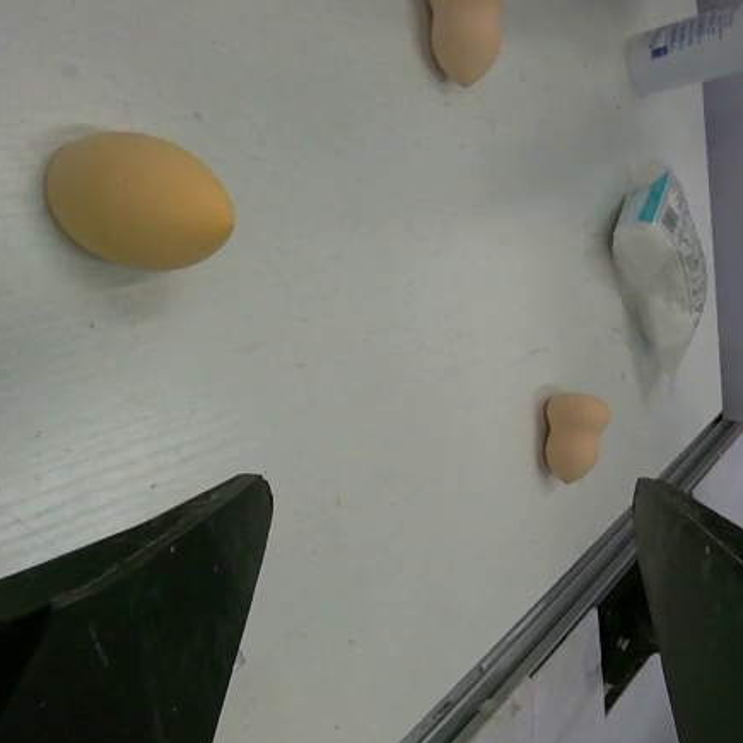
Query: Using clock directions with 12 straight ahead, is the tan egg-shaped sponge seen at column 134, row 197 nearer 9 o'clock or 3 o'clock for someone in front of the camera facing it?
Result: 3 o'clock
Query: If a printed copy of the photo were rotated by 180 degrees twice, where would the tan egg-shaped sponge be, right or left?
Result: left
